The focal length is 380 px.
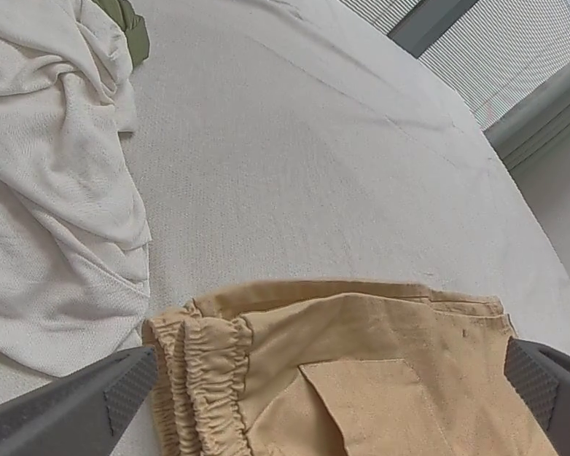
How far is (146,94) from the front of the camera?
298 mm

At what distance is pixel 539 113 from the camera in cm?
151.2

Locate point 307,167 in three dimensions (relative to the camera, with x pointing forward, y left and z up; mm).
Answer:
(391, -23, 63)

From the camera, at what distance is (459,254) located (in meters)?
0.52

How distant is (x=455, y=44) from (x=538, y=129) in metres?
0.71

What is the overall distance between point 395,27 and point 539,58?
28.69 inches

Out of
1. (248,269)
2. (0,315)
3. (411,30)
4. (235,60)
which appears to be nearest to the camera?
(0,315)

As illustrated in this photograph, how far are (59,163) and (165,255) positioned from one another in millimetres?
88

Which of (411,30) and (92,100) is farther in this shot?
(411,30)

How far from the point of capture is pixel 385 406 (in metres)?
0.24

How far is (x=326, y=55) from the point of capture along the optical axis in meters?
0.61

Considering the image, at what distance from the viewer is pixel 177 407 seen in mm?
161

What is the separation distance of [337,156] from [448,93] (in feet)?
3.63

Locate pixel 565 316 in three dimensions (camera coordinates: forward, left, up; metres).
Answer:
(0.713, -0.617, -0.222)

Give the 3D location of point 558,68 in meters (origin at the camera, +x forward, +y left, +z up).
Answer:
(1.423, -1.317, 0.727)

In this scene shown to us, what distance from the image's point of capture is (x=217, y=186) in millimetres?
300

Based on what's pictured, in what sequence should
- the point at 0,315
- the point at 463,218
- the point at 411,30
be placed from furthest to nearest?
the point at 411,30 > the point at 463,218 > the point at 0,315

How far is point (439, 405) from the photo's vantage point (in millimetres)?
295

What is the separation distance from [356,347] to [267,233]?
113 mm

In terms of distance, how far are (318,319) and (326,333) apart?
15mm

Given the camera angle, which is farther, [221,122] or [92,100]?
[221,122]

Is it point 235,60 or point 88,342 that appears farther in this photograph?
point 235,60

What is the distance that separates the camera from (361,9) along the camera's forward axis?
1206mm
